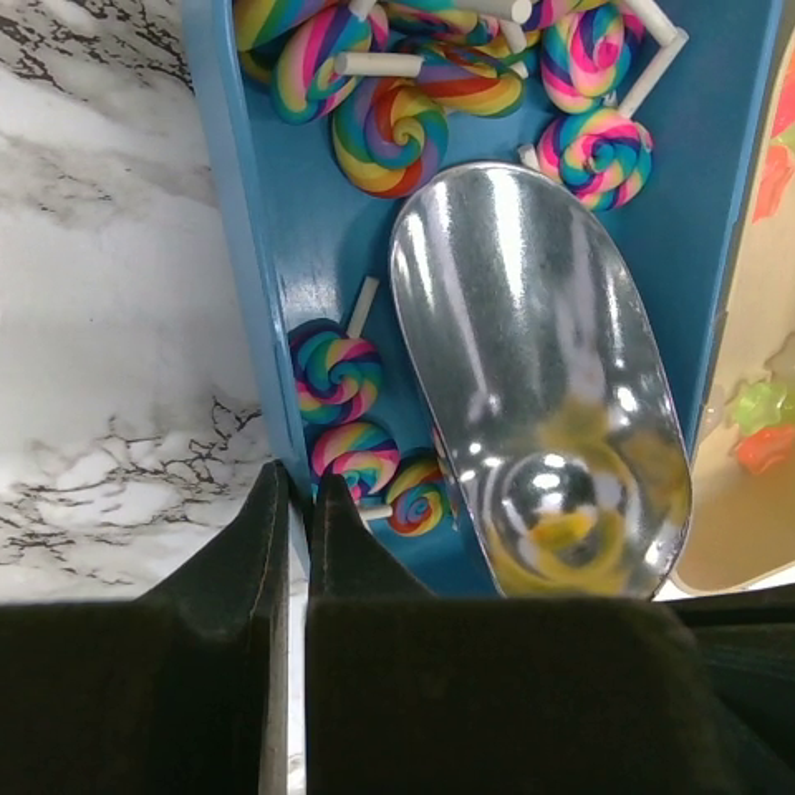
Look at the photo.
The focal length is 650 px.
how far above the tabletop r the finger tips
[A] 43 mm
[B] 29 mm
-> B
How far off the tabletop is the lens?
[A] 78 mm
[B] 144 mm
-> B
